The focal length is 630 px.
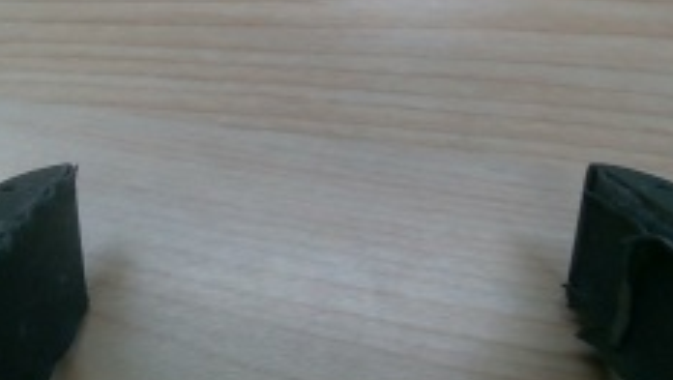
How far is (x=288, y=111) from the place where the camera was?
4.67 inches

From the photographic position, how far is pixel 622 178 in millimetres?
85

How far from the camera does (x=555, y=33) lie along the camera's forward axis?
13.2cm

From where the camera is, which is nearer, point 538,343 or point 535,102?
point 538,343

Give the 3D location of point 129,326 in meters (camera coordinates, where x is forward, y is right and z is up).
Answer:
(0.099, -0.033, -0.022)

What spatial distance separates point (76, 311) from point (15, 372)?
0.029m

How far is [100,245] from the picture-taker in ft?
0.342

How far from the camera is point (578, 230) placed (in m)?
0.089

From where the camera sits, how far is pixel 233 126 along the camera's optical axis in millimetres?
116

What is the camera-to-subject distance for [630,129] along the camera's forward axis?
0.402 feet

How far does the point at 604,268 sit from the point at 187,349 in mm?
61

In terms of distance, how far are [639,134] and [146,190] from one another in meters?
0.091

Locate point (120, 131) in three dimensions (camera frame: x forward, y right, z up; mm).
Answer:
(114, -40, 11)

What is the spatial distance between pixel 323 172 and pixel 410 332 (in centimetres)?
3.1

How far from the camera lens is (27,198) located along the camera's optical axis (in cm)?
7.4

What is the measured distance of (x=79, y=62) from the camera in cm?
12.0

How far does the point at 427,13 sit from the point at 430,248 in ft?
0.171

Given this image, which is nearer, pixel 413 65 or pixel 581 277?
pixel 581 277

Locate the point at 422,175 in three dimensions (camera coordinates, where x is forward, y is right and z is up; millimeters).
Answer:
(115, 15, 3)
